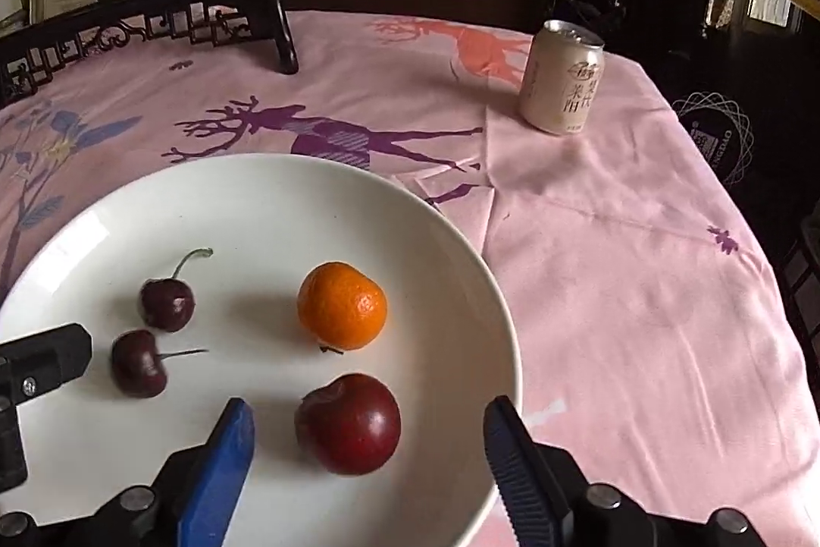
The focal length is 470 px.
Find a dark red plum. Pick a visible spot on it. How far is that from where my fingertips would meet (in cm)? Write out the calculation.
Where the fingertips would meet: pixel (376, 417), depth ≈ 12.9 cm
Dark red plum: pixel (348, 424), depth ≈ 16.5 cm
Forward = object depth − fingertip depth = 16.5 − 12.9 = 3.6 cm
Right of the fingertips ≈ -1.0 cm
Down from the fingertips ≈ 1.3 cm
Total distance = √(forward² + right² + down²) = √(3.6² + (-1.0)² + 1.3²) = 4.0 cm
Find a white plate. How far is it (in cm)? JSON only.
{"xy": [302, 202], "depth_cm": 26.4}
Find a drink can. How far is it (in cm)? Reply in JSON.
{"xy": [563, 77], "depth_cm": 32.4}
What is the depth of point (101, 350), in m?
0.210
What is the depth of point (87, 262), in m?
0.228
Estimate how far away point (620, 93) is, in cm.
42.8
